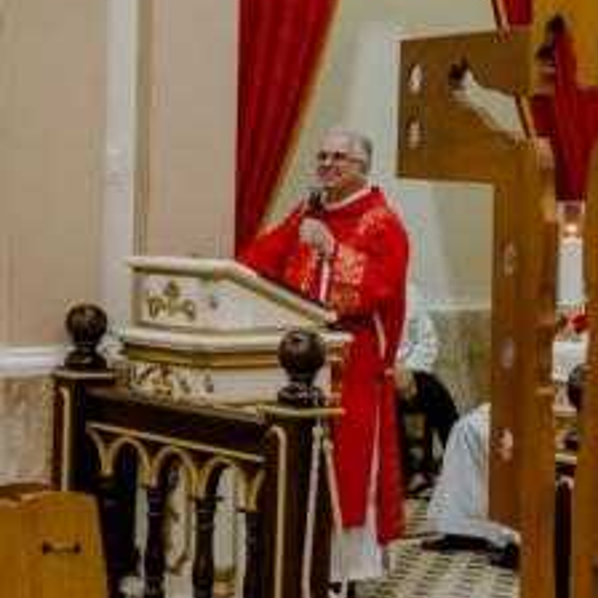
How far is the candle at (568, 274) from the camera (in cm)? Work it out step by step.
Endpoints: (570, 236), (570, 311)
True size ≈ 31.2 cm
Size in pixels = 311 - 236 = 75 px
Focal length ≈ 2010 px
Distance from the camera = focal length * true size / size in pixels = 2010 * 31.2 / 75 = 836.2 cm
